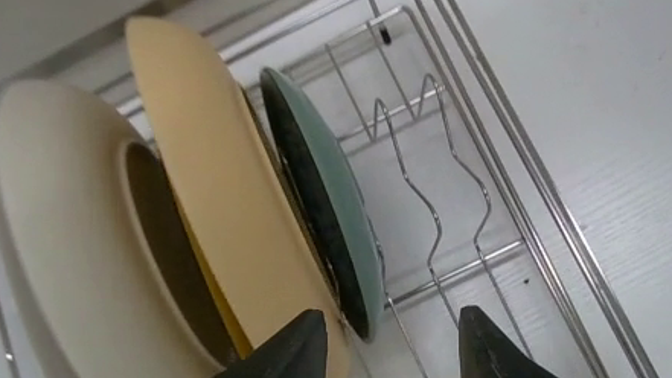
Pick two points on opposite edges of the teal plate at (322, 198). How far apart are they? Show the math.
Real size ≈ 11.5 cm
Edge pixels: (281, 73), (376, 320)
Apparent size = √((376 − 281)² + (320 − 73)²) = 265 px
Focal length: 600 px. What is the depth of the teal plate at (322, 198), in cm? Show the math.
Depth = focal length × real size / apparent size = 600 × 11.5 / 265 = 26.0 cm
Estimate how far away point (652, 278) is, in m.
0.357
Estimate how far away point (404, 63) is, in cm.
40.2
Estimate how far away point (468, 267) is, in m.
0.373
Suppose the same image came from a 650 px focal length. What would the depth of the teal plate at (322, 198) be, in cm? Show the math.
Depth = focal length × real size / apparent size = 650 × 11.5 / 265 = 28.2 cm
